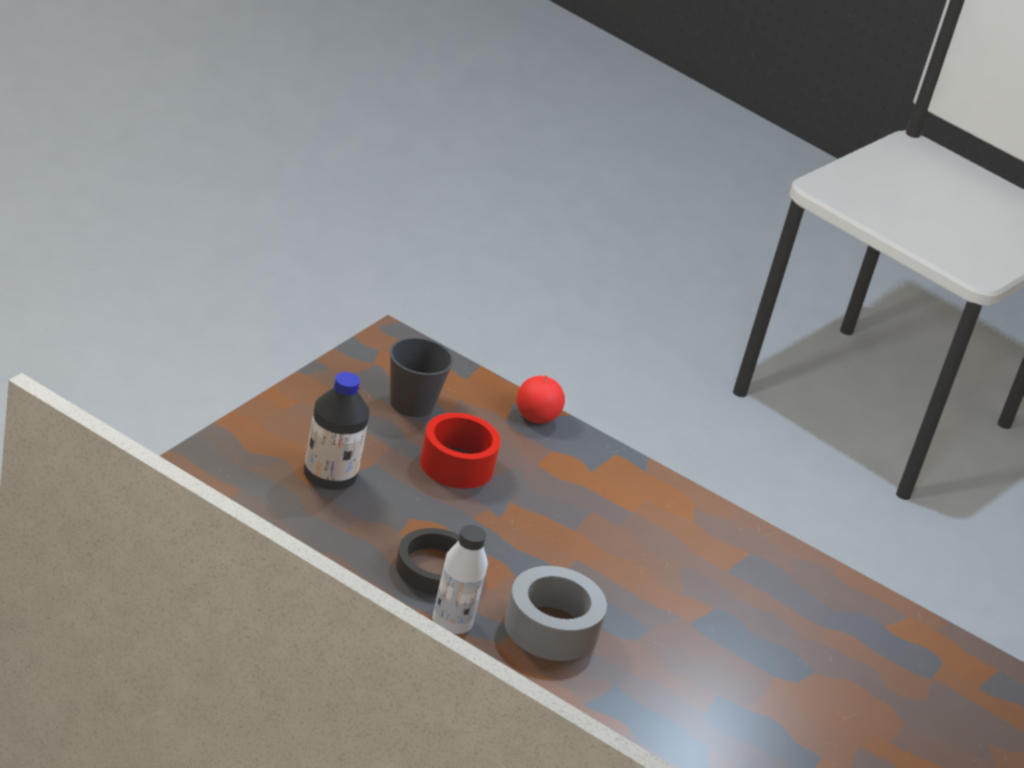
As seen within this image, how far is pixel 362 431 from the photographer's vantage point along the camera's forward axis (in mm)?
2709

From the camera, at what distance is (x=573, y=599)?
103.23 inches

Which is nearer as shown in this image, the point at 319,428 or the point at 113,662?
the point at 113,662

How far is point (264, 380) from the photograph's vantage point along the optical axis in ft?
13.006

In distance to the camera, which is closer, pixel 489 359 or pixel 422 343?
pixel 422 343

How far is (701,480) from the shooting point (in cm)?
397.3

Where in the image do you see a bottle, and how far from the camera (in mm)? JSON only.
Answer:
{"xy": [337, 435], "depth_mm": 2694}

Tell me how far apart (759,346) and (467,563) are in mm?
1744

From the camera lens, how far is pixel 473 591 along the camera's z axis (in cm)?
253.4

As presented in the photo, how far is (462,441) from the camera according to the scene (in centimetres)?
285.8

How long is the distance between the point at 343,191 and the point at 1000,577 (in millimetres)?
1562

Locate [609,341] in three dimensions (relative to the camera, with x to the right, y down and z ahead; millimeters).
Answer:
(189, -82, 4292)

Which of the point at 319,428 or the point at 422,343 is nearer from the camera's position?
the point at 319,428

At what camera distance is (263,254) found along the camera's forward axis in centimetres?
430.6

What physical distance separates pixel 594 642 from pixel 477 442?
0.378 meters

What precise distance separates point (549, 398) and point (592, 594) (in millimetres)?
389

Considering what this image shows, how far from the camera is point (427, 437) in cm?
279.0

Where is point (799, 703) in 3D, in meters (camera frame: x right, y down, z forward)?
(0.336, 0.373, 2.583)
